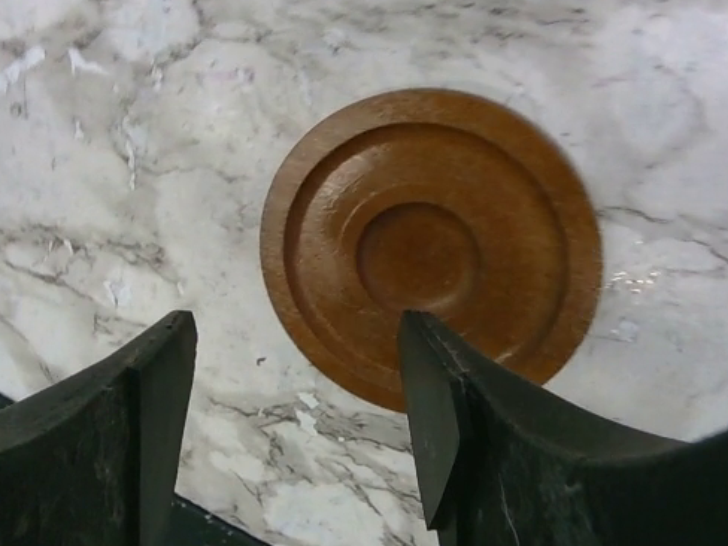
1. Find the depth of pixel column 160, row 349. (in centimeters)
11.2 cm.
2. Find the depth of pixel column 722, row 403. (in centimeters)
19.2 cm.
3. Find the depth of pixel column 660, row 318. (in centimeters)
18.7 cm.
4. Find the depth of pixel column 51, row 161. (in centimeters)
22.6 cm.
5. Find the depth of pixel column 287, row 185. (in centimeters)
19.2 cm.
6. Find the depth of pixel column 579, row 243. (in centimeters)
17.7 cm.
